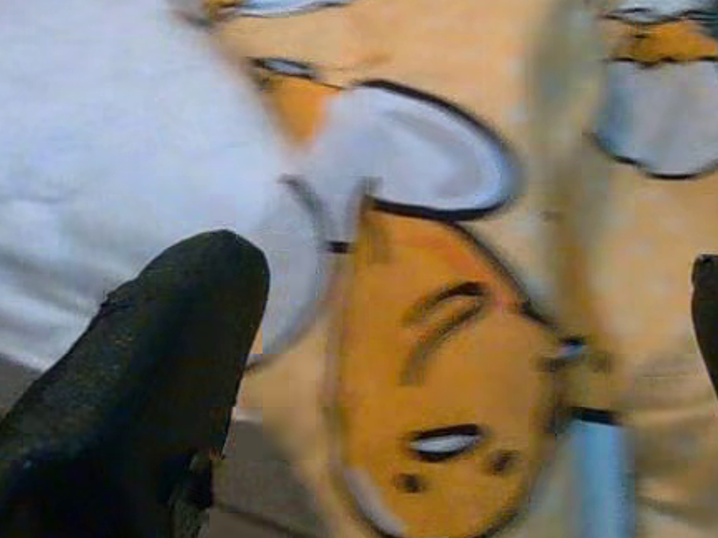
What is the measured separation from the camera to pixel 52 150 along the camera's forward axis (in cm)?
52.7

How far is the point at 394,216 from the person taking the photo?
12.40 inches

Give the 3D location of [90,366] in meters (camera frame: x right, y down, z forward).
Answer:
(-0.026, 0.009, 0.070)

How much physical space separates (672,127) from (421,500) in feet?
0.870

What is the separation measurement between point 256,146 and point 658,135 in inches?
10.25

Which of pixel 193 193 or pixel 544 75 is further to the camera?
pixel 193 193

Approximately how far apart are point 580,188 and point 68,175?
0.365 metres

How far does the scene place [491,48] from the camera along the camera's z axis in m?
0.322

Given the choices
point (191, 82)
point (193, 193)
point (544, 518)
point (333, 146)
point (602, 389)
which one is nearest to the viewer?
point (544, 518)

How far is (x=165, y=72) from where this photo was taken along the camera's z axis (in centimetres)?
55.4

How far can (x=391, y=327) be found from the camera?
294mm

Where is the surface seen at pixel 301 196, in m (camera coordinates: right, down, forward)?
(-0.031, -0.040, 0.375)

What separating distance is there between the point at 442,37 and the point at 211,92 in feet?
0.753

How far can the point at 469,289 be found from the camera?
0.913 ft

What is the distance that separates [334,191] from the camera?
1.162 ft

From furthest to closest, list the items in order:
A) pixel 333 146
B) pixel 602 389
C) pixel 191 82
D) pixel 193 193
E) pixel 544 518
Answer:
pixel 191 82, pixel 193 193, pixel 333 146, pixel 602 389, pixel 544 518

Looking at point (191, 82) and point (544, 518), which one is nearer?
point (544, 518)

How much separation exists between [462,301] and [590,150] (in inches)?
6.43

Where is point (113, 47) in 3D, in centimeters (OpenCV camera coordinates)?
(-21.5, -19.6, 60.4)

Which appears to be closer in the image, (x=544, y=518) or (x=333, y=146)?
(x=544, y=518)

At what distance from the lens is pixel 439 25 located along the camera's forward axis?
356 mm

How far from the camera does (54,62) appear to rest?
60.7 cm

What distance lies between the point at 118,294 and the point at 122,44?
587mm
